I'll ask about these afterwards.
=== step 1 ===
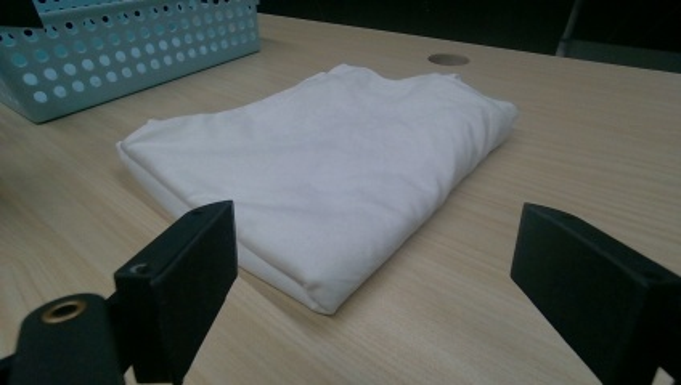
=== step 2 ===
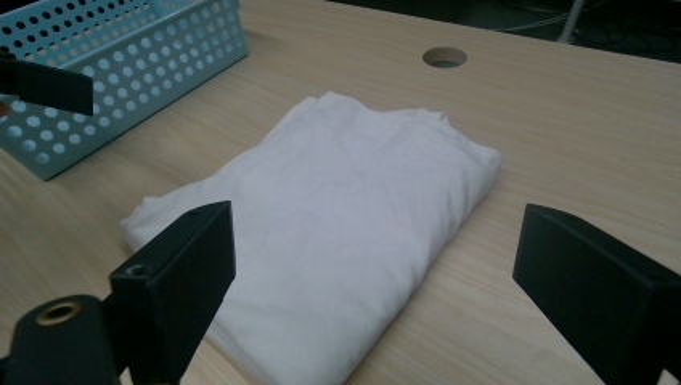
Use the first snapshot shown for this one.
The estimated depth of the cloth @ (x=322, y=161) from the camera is 21.8 cm.
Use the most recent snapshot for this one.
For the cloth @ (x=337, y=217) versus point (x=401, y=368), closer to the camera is point (x=401, y=368).
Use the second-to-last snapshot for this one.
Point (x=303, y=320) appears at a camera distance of 14.9 cm.
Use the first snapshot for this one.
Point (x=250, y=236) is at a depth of 16.4 cm.
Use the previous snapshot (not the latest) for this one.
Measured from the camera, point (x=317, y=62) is 43.2 cm away.
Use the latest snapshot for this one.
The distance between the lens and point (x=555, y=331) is 19.5 cm.
